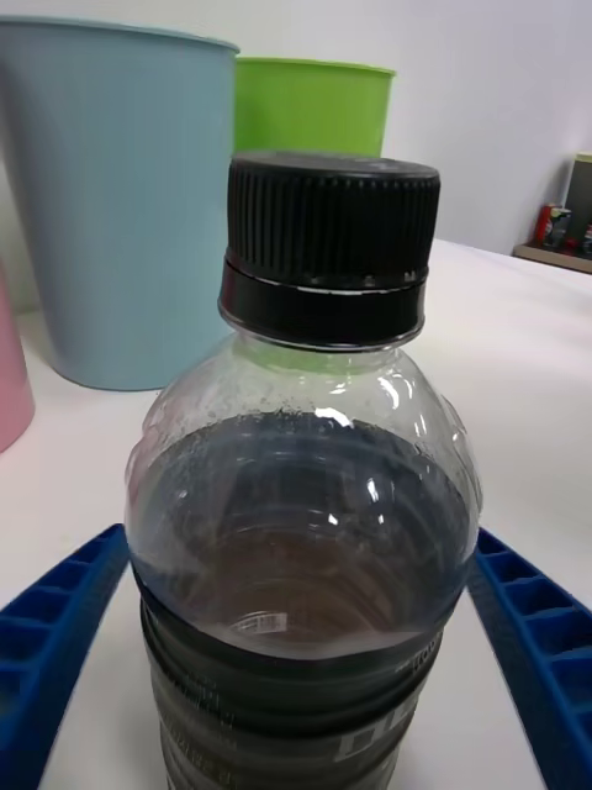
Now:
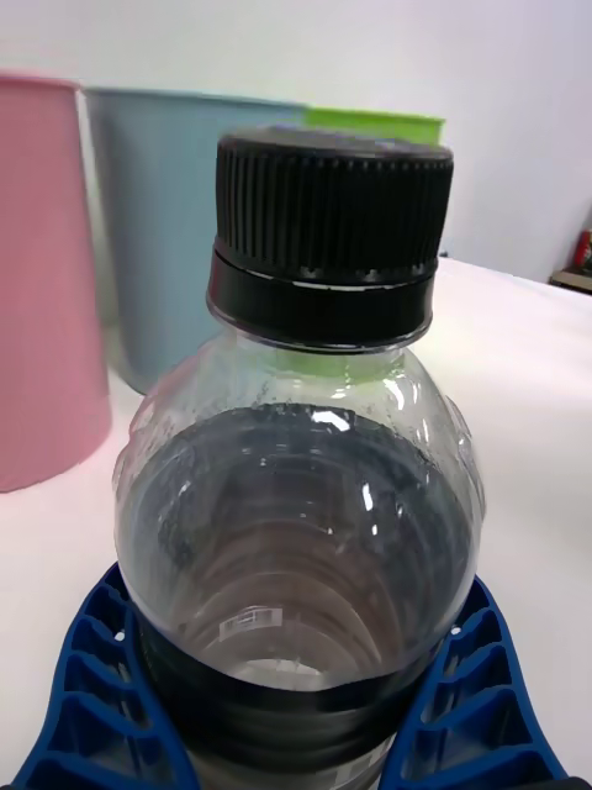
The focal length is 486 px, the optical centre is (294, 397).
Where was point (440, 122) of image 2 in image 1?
[391, 75]
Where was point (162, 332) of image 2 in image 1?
[88, 310]
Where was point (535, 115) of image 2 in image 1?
[493, 81]
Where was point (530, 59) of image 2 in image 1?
[486, 20]
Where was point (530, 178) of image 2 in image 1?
[490, 147]
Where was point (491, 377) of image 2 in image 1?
[454, 348]
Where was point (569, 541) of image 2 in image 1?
[538, 517]
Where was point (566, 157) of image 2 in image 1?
[525, 126]
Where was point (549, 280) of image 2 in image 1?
[513, 253]
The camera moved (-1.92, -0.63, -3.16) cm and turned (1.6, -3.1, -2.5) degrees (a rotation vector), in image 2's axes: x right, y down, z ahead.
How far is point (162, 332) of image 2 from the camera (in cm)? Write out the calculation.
Same point in image 1: (88, 310)
Lens distortion: small
Corrected for the turn = (88, 310) rotated by (-1.6, 3.1, 2.5) degrees = (123, 317)
Shift in x = 123 − 162 = -39 px
Pixels from centre = 123 − 294 = -171 px
Depth = (focal length × move right − pixels from centre × move ahead) / shift = (486 × (-1.92) − (-171) × (-3.16)) / (-39) = (-933.12 − 540.36) / (-39) = -1473.48 / (-39) = 37.8 cm
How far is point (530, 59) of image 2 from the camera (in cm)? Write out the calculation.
Same point in image 1: (486, 20)
Lens distortion: small
Corrected for the turn = (486, 20) rotated by (-1.6, 3.1, 2.5) degrees = (529, 42)
Shift in y = 42 − 59 = -17 px
Pixels from centre = 42 − 397 = -355 px
Depth = (focal length × move down − pixels from centre × move ahead) / shift = (486 × (-0.63) − (-355) × (-3.16)) / (-17) = (-306.18 − 1121.8) / (-17) = -1427.98 / (-17) = 84.0 cm
